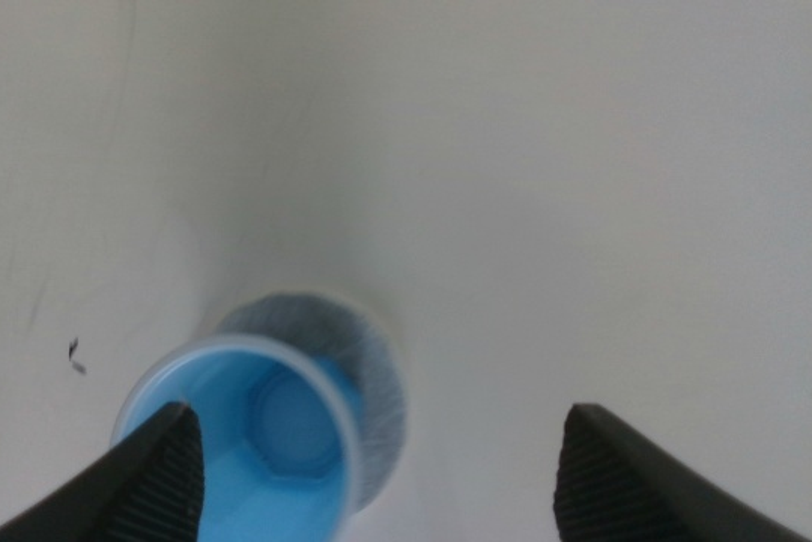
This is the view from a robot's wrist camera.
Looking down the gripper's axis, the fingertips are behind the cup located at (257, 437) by 12.5 centimetres.
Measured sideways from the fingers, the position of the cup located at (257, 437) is 3.9 centimetres left.
